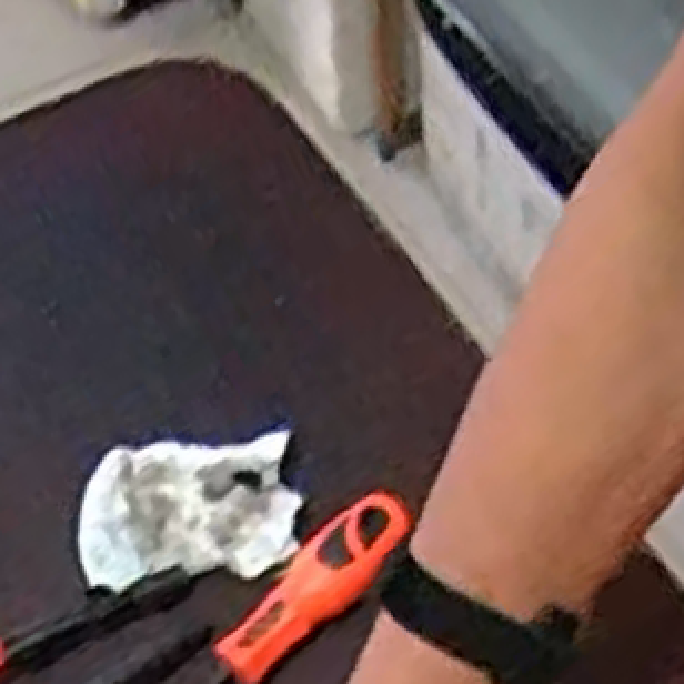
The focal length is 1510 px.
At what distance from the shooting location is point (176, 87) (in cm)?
95.1

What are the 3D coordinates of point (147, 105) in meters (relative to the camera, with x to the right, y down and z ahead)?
(-0.120, -0.146, 0.947)

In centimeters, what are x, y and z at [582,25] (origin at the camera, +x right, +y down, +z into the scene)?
(23.6, -30.9, 149.7)

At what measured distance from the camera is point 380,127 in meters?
1.909

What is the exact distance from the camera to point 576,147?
1.586 metres

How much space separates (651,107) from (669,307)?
2.38 inches

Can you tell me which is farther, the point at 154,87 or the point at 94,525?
the point at 154,87

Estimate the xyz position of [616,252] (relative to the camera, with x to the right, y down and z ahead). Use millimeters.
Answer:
(83, -27, 457)

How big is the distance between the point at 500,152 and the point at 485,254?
15.7 cm

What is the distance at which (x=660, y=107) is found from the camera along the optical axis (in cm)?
45.6

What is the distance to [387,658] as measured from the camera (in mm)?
501

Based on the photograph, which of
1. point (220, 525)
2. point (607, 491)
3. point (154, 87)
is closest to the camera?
point (607, 491)

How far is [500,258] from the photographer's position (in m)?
1.717

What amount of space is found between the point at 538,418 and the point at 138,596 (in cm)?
27.3

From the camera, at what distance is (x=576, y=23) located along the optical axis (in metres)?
1.502

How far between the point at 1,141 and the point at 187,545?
0.336 metres

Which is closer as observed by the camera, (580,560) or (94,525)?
(580,560)

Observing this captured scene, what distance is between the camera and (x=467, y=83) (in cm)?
165.0

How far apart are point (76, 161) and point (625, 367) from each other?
543 millimetres

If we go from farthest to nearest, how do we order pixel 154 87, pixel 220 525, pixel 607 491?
pixel 154 87
pixel 220 525
pixel 607 491

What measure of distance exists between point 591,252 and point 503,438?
2.55 inches

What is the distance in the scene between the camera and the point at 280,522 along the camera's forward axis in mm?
694
